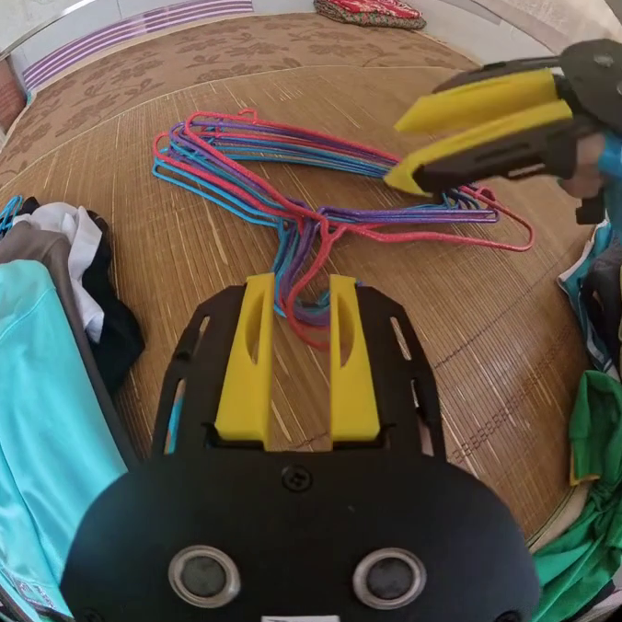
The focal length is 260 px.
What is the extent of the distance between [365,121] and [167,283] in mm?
505

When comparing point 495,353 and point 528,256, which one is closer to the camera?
point 495,353

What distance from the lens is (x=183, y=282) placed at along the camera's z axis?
0.301 meters

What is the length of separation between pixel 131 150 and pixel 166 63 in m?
0.629

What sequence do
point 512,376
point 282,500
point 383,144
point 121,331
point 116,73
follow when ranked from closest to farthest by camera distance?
1. point 282,500
2. point 121,331
3. point 512,376
4. point 383,144
5. point 116,73

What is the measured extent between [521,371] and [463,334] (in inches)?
4.42

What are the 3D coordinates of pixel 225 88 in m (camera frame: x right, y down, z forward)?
(-0.221, -0.559, 0.483)

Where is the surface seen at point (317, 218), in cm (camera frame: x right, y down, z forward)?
(0.7, -9.5, 25.7)

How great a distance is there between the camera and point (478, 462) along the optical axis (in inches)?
9.75

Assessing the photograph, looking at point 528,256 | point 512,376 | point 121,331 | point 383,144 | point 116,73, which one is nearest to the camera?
point 121,331

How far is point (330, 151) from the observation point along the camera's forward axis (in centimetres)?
34.3

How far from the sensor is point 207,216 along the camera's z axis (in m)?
0.337

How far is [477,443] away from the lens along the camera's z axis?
25.6cm

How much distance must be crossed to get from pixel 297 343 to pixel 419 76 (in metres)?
0.966

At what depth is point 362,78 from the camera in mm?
552

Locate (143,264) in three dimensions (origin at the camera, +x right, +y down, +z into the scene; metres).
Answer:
(-0.228, -0.057, 0.304)

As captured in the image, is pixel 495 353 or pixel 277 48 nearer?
pixel 495 353

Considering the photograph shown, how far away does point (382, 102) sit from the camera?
500 mm

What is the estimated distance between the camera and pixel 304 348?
0.938 feet

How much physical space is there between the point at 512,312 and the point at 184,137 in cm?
56.1

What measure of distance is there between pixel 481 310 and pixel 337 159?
0.310 meters

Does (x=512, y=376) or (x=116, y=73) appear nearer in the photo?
(x=512, y=376)

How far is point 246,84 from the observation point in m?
0.495
